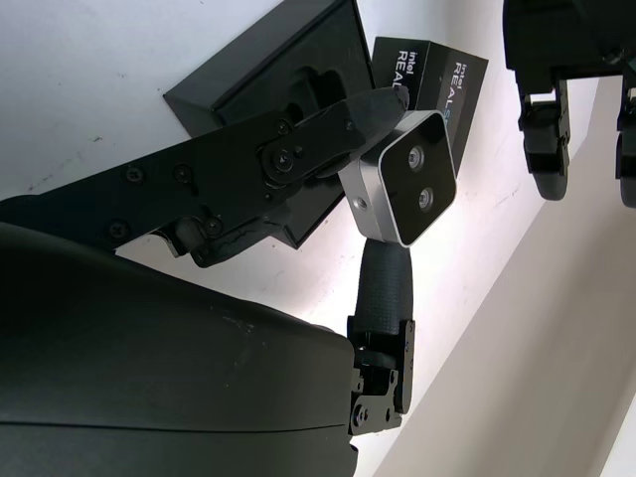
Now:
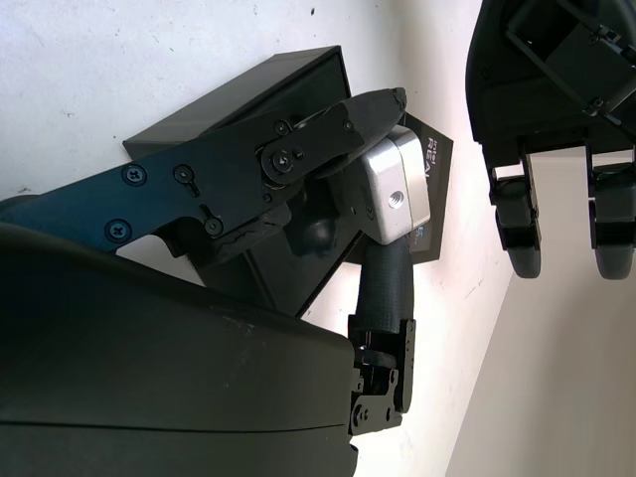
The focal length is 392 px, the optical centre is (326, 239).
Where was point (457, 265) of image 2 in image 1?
[489, 177]
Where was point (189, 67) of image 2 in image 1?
[216, 14]
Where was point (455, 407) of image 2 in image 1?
[469, 302]
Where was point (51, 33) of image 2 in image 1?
[98, 6]
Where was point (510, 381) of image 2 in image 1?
[531, 283]
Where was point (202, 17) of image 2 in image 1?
out of view
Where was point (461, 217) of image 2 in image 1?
[501, 128]
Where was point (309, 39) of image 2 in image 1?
out of view
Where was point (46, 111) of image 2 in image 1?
[102, 76]
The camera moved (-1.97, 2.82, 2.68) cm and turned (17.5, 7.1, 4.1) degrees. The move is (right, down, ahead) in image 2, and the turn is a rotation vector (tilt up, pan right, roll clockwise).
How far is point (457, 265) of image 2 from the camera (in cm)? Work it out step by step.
Same point in image 1: (489, 177)
Lens distortion: small
Without the rotation = (489, 177) rotated by (-17.5, -7.1, -4.1) degrees = (433, 288)
Parallax in x = 433 - 457 = -24 px
Pixels from centre = 433 - 326 = 107 px
Depth = (focal length × move right - pixels from centre × move ahead) / parallax = (392 × (-1.97) - 107 × 2.68) / (-24) = (-772.24 - 286.76) / (-24) = -1059 / (-24) = 44.1 cm
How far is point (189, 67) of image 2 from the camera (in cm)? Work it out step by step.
Same point in image 1: (216, 14)
Lens distortion: small
Without the rotation = (216, 14) rotated by (-17.5, -7.1, -4.1) degrees = (166, 156)
Parallax in y = 156 - 67 = 89 px
Pixels from centre = 156 - 239 = -83 px
Depth = (focal length × move down - pixels from centre × move ahead) / parallax = (392 × 2.82 - (-83) × 2.68) / 89 = (1105.44 - (-222.44)) / 89 = 1327.88 / 89 = 14.9 cm
